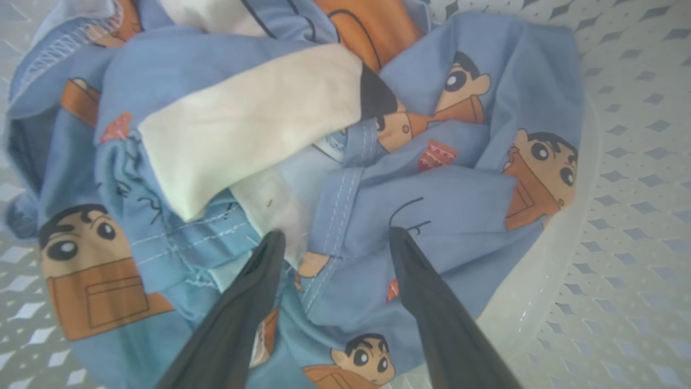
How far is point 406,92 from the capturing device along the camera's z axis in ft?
0.40

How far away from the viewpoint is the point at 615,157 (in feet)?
0.37

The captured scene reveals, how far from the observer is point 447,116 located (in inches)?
4.77

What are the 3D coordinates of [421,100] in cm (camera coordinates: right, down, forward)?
(3.5, -4.1, 12.2)

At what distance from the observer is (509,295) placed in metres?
0.14

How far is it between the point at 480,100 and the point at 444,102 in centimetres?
1.6

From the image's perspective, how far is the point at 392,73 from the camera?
120mm

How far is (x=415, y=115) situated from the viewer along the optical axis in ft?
0.39

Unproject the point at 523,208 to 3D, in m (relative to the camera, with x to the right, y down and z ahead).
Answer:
(0.079, 0.008, 0.116)

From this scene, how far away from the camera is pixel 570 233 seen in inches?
5.00

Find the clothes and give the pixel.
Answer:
[459,205]

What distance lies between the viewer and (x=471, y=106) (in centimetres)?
11.9

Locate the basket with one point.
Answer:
(621, 216)
